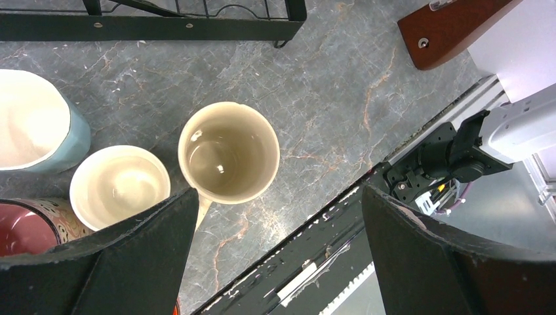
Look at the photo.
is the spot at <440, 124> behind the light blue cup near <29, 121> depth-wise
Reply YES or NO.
YES
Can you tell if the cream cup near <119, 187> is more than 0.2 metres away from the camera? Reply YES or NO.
YES
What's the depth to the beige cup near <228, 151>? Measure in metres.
~0.383 metres
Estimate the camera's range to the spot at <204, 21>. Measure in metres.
~0.332 metres
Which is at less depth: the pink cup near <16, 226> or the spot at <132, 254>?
the spot at <132, 254>
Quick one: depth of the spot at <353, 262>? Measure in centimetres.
~44.2 centimetres
